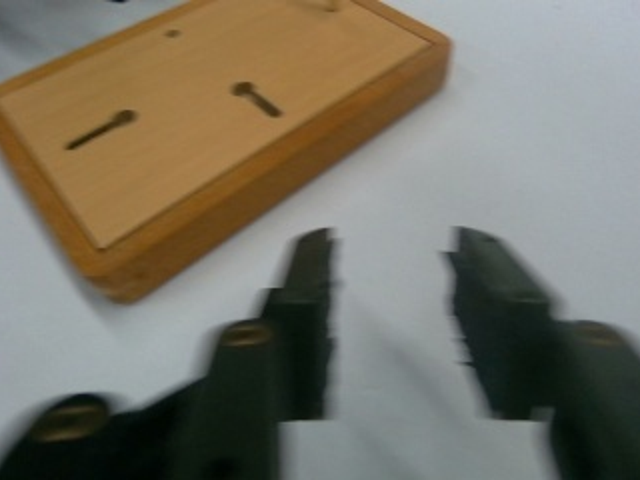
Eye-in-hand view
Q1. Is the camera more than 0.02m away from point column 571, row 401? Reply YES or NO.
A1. YES

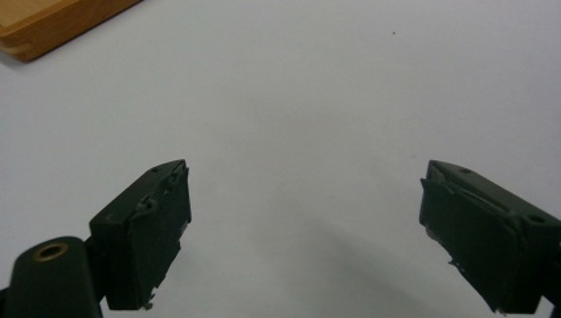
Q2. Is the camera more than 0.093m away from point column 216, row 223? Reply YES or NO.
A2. YES

